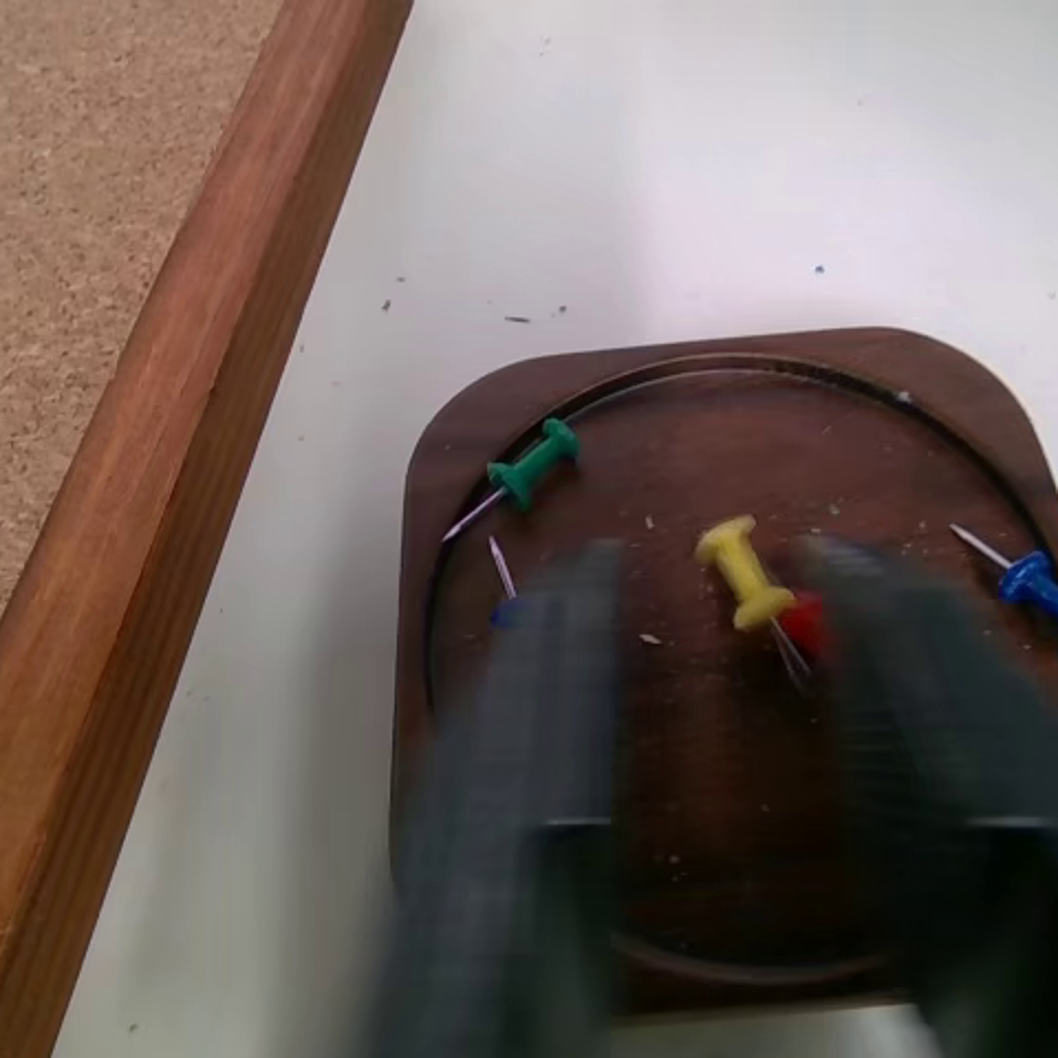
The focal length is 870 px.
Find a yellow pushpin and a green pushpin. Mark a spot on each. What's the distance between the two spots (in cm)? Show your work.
Yellow pushpin: pixel (726, 549), depth ≈ 11.4 cm
Green pushpin: pixel (514, 479), depth ≈ 11.7 cm
Offset across the image ≈ 3.0 cm
Depth offset = 11.7 - 11.4 = 0.3 cm
Total distance = √(offset across the image² + depth offset²) = √(3.0² + 0.3²) = 3.0 cm
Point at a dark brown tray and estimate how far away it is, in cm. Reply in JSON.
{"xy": [746, 913], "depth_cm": 8.6}
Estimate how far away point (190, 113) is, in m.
0.168
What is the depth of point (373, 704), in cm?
11.8
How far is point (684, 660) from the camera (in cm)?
11.0
